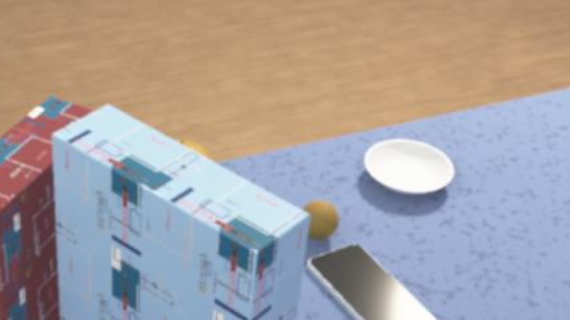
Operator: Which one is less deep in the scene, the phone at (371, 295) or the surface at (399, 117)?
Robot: the phone at (371, 295)
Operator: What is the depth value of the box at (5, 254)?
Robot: Roughly 0.88m from the viewpoint.
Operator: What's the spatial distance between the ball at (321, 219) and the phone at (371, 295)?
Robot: About 0.10m.
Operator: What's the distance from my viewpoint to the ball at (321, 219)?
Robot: Roughly 1.17m.
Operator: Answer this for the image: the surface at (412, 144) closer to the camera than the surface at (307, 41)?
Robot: Yep.
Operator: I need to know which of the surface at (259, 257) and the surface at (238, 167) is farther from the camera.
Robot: The surface at (238, 167), it's more distant.
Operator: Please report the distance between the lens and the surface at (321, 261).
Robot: The surface at (321, 261) sits about 1.15m away.
